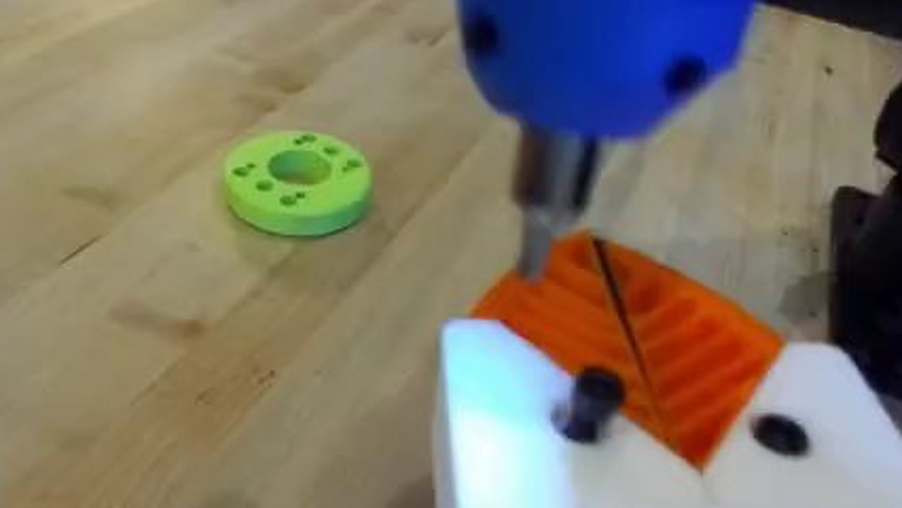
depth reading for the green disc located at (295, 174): 18.8 inches
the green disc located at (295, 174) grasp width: 3.3 inches
